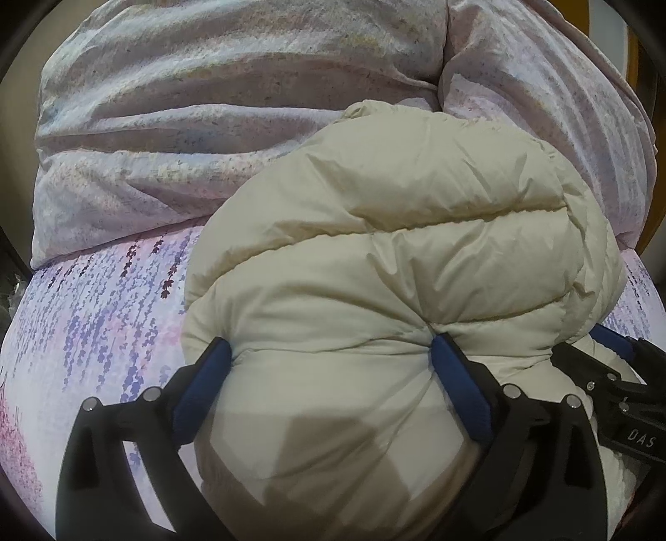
Prompt: Depth to the cream jacket located at (x=387, y=233), please. (in cm) A rough figure will do.
Response: 10 cm or so.

Prompt: How far does the point at (x=212, y=167) lie from the point of view of this shot, in cm? A rough figure will do.
Response: About 19 cm from the camera.

Prompt: Farther one, the point at (x=505, y=105) or the point at (x=400, y=369)?
Response: The point at (x=505, y=105), by depth.

Prompt: How far apart, point to point, are the point at (x=212, y=167) and the cream jacket located at (x=387, y=233), in cm? A rough figure will do.
Response: My estimate is 18 cm.

